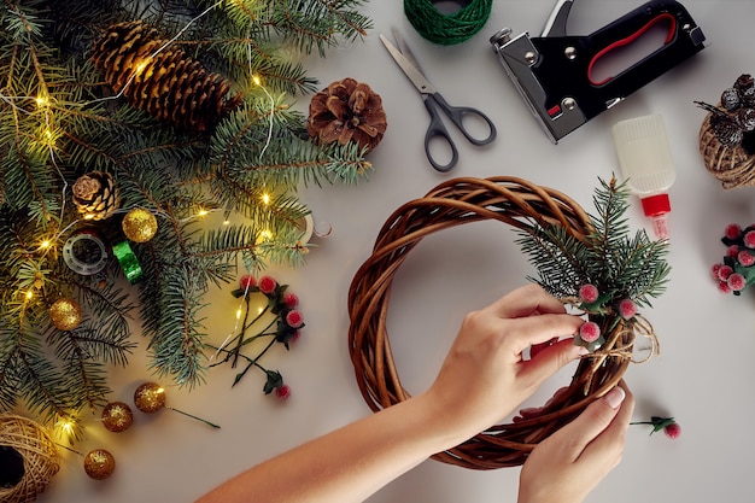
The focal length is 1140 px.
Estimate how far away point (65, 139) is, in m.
1.014
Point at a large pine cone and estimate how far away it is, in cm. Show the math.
Pixel: (162, 77)
Edge pixels: (99, 39), (223, 116)
Size in pixels = √((223 − 99)² + (116 − 39)²) = 146 px
Real size ≈ 13.0 cm
Distance = focal length × real size ÷ size in pixels = 1140 × 13.0 ÷ 146 = 101.5 cm
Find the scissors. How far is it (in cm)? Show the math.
Pixel: (437, 105)
Edge pixels: (381, 34), (477, 145)
Size in pixels = √((477 − 381)² + (145 − 34)²) = 147 px
Real size ≈ 14.3 cm
Distance = focal length × real size ÷ size in pixels = 1140 × 14.3 ÷ 147 = 110.9 cm
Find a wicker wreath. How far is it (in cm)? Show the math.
Pixel: (378, 294)
Edge pixels: (423, 198), (532, 446)
Size in pixels = √((532 − 423)² + (446 − 198)²) = 271 px
Real size ≈ 24.5 cm
Distance = focal length × real size ÷ size in pixels = 1140 × 24.5 ÷ 271 = 103.1 cm
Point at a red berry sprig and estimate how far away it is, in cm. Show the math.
Pixel: (262, 328)
Edge pixels: (263, 391), (270, 276)
Size in pixels = √((270 − 263)² + (391 − 276)²) = 115 px
Real size ≈ 11.2 cm
Distance = focal length × real size ÷ size in pixels = 1140 × 11.2 ÷ 115 = 111.0 cm
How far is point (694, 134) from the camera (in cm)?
110.5
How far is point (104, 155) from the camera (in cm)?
101.2
